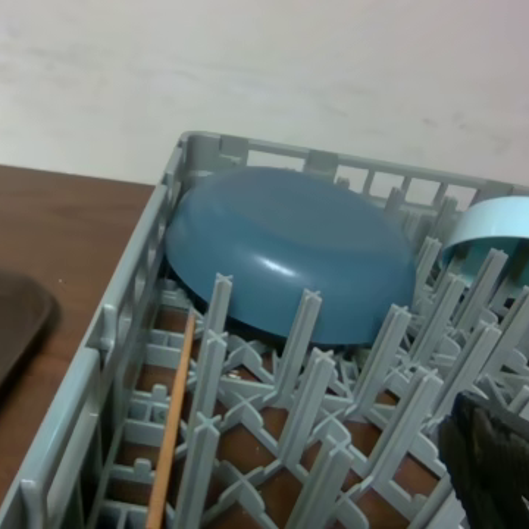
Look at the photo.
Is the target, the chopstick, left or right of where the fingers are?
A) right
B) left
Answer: B)
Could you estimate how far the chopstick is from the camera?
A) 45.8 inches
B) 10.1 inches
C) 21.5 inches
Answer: B)
